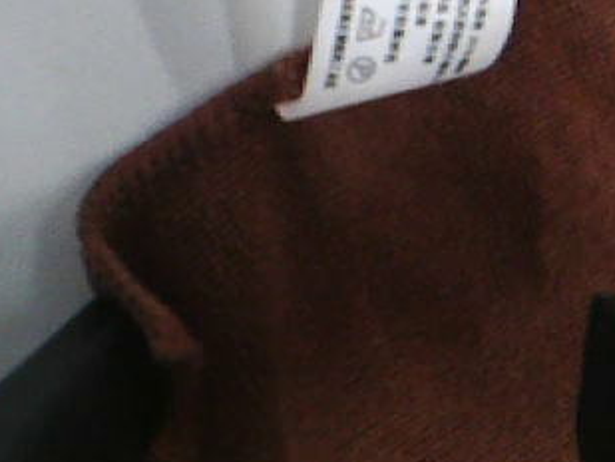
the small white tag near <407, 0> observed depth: 4.3 inches.
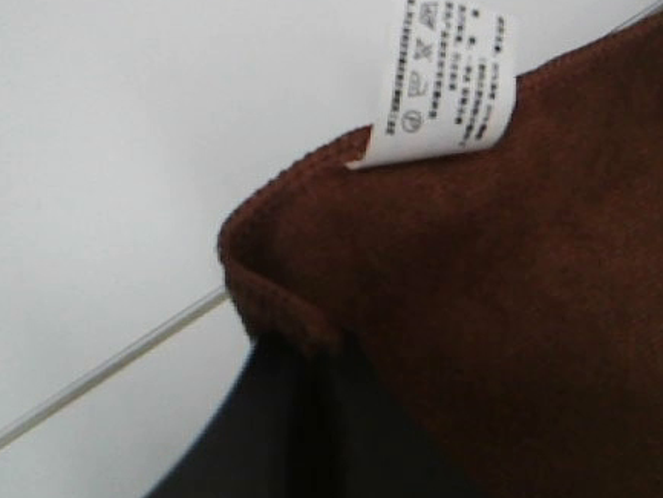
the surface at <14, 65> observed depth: 12.1 inches.
